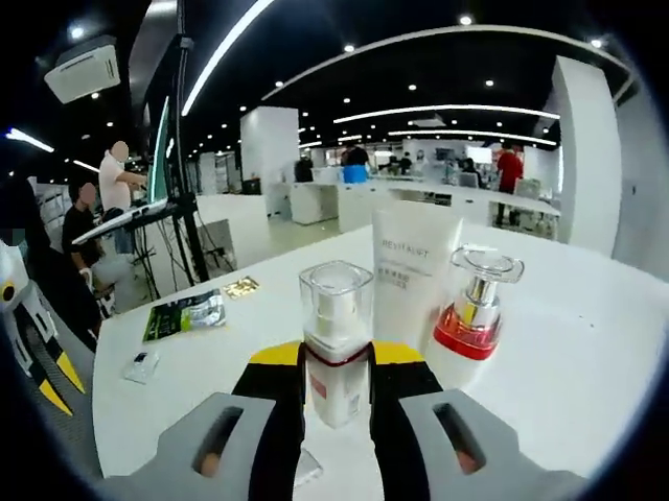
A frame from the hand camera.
> What depth would a depth sensor at the camera report for the surface at [227, 150]? Use m. Number only.
4.81
> Estimate the distance from the camera to the surface at [249, 145]. Use m. Number only.
4.12
> Which is the far one, the surface at [253, 168] or the surface at [178, 111]?
surface at [253, 168]
> What depth does the camera see the surface at [391, 330] at? Use m. Number only.
0.13
> Which sits further from the lens, the surface at [245, 216] or the surface at [526, 254]?
surface at [245, 216]
> How far does the surface at [526, 254] sit from the surface at [391, 330]? Use m. Number only.
0.62
